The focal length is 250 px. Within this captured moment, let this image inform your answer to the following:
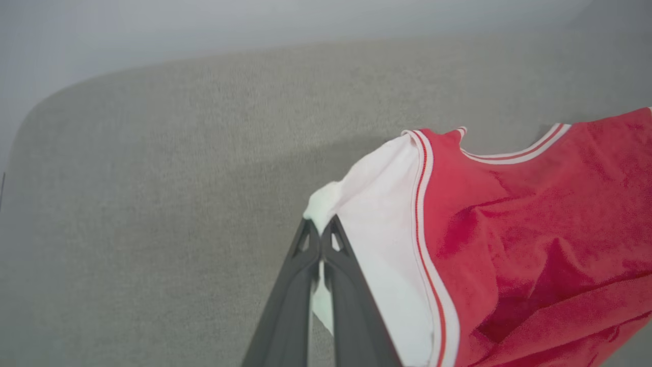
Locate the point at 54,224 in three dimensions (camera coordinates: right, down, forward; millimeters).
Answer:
(-244, 45, 211)

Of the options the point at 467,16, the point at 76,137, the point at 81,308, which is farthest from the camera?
the point at 467,16

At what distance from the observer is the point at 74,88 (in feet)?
0.847

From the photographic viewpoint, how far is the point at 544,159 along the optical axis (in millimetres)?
244

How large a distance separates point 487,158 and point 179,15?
1.385ft

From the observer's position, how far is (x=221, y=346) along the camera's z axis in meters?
0.186

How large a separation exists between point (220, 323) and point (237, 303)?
1.9 centimetres

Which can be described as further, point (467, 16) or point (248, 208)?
point (467, 16)

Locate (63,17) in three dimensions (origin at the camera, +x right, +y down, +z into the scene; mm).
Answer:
(-337, -203, 297)

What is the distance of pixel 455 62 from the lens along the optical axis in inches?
11.33

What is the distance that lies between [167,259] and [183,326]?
5.4cm

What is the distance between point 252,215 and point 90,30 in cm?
36.3

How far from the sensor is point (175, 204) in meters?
0.216

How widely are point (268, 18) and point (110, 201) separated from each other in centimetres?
31.5

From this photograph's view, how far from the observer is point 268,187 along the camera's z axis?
0.222 m

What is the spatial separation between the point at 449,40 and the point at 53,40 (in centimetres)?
53.1

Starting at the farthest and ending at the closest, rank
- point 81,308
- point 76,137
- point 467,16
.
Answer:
point 467,16 > point 76,137 > point 81,308

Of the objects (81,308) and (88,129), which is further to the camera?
(88,129)

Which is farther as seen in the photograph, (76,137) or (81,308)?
(76,137)

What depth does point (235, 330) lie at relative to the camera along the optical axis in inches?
7.43

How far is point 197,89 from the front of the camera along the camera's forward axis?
0.254m

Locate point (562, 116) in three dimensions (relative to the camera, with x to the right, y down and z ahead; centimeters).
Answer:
(26.9, -6.5, 27.0)

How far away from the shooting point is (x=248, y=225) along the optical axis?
211 mm
